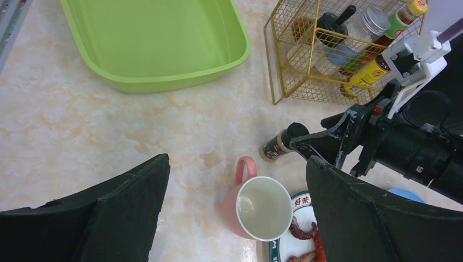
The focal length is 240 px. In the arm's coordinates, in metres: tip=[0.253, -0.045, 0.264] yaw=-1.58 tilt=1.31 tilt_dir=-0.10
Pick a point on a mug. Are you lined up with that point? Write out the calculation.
Mug: at (257, 206)
Where the gripper would land if it went straight down: (180, 205)
Offset right in the picture ≈ 0.118 m
Offset up in the picture ≈ 0.001 m
Picture right, in the arm's axes = (cos(yaw), sin(yaw)) = (cos(-1.58), sin(-1.58)) = (-0.009, -1.000)
Picture up, in the arm's axes = (-sin(yaw), cos(yaw)) = (1.000, -0.009)
Move = offset right × picture right + offset up × picture up = 0.118 × (-0.009, -1.000) + 0.001 × (1.000, -0.009) = (0.000, -0.118) m
Target = tip + move = (0.253, -0.045) + (0.000, -0.118) = (0.253, -0.163) m
Length of the move = √(0.000² + (-0.118)²) = 0.118 m
Lined up (within 0.02 m)? 0.118 ≥ 0.02, so no
